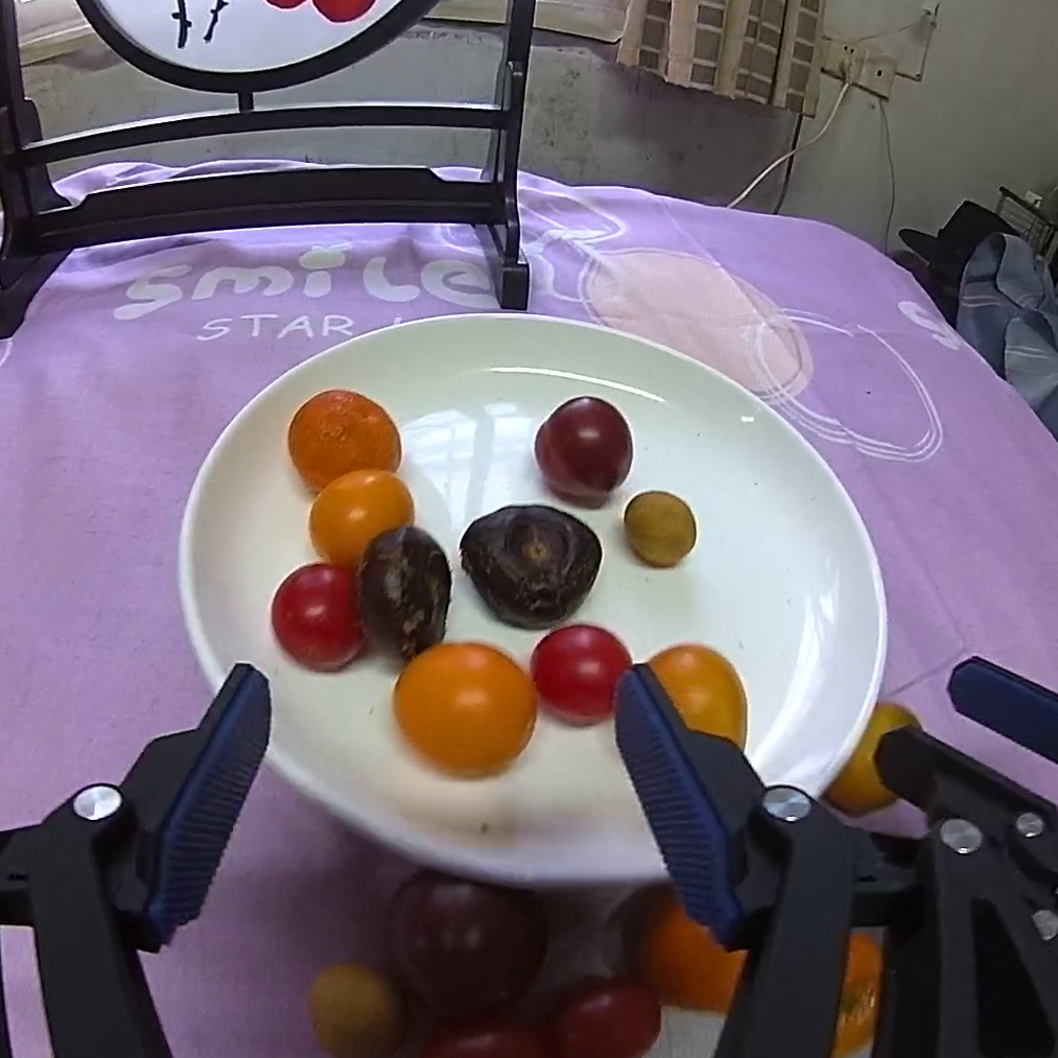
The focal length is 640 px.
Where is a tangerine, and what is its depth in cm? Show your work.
Position in the image: (344, 441)
Opposite edges: (288, 451), (393, 421)
Size in the image = √((393 − 288)² + (451 − 421)²) = 109 px
Actual size ≈ 4.1 cm
Distance = focal length × actual size / size in the image = 640 × 4.1 / 109 = 24.1 cm
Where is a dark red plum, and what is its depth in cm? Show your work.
Position in the image: (584, 449)
Opposite edges: (548, 487), (621, 414)
Size in the image = √((621 − 548)² + (487 − 414)²) = 103 px
Actual size ≈ 4.0 cm
Distance = focal length × actual size / size in the image = 640 × 4.0 / 103 = 24.9 cm
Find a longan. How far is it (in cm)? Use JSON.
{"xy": [354, 1010], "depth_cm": 11.9}
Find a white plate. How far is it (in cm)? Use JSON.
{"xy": [765, 477], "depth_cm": 25.9}
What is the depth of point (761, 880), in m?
0.063
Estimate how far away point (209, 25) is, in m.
0.295
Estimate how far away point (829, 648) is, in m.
0.196
